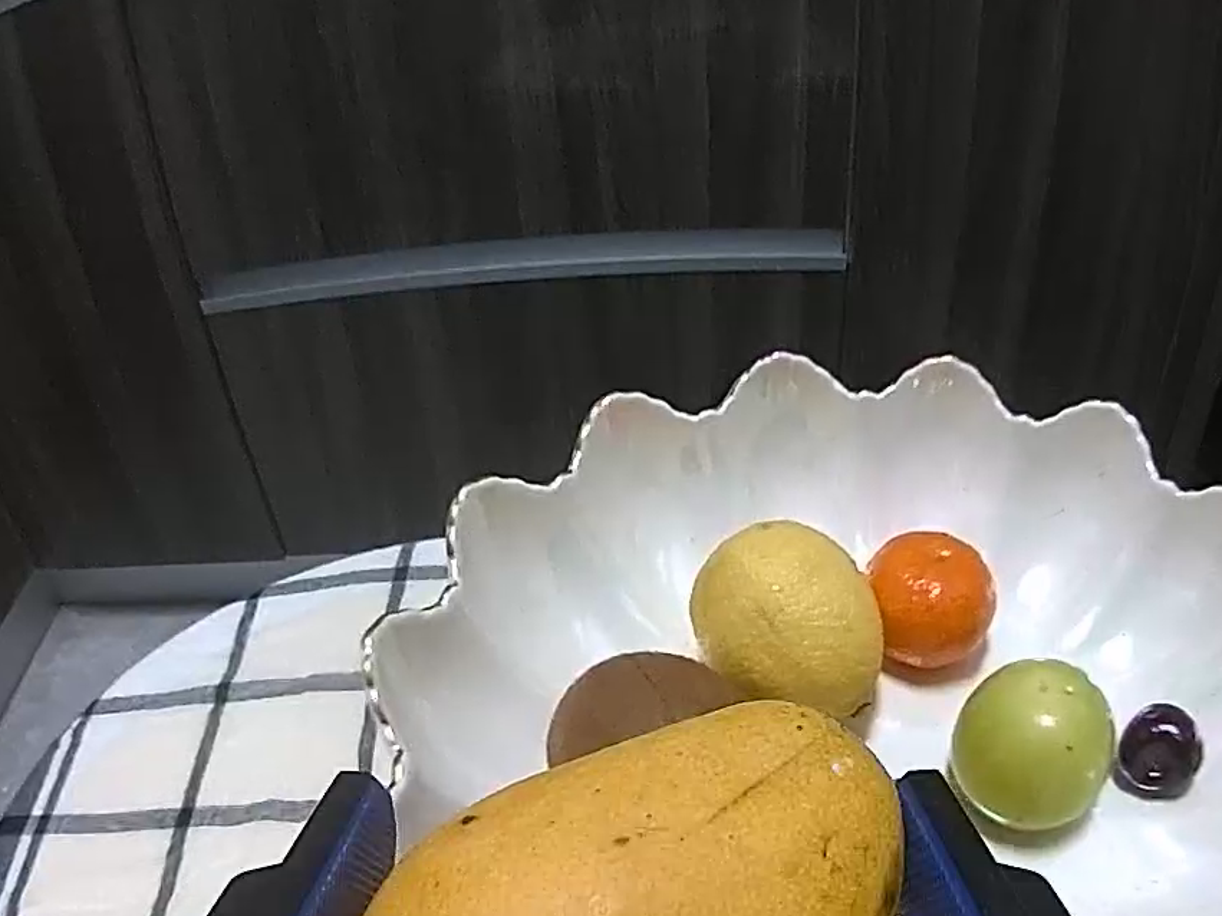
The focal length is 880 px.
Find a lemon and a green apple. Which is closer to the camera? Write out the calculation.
Lemon: pixel (786, 608), depth ≈ 24.2 cm
Green apple: pixel (1033, 744), depth ≈ 21.5 cm
Depths: 21.5 < 24.2
Closer to the camera: green apple
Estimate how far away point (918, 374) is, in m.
0.308
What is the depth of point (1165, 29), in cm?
54.7
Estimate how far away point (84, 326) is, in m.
0.738
